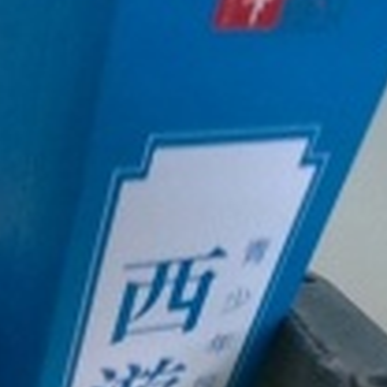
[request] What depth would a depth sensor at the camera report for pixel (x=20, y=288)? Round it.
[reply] Estimated at 3 inches.
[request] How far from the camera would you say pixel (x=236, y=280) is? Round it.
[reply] 3 inches.
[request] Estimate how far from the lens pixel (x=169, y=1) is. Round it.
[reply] Roughly 2 inches.
